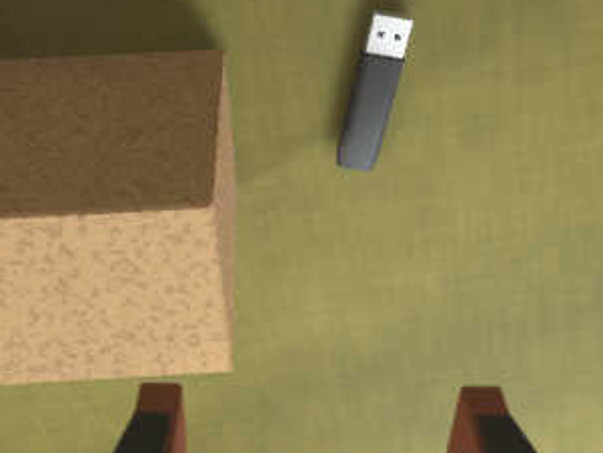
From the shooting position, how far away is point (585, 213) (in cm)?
27.9

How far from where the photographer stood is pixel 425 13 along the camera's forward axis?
235mm

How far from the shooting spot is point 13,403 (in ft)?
1.04

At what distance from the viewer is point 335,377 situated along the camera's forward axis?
1.050ft

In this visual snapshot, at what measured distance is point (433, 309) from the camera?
301 millimetres
